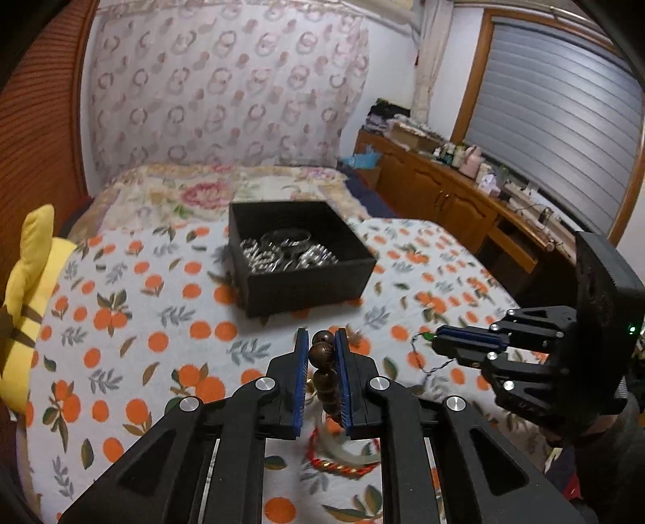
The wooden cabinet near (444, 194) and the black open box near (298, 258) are one hundred forty-eight centimetres apart.
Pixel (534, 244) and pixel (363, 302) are one hundred forty-one centimetres apart.
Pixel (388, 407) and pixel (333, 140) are two hundred thirty-one centimetres apart.
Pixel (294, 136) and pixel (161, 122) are one hundred fourteen centimetres apart.
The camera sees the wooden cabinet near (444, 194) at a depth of one hundred forty centimetres.
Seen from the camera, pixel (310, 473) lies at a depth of thirteen centimetres.
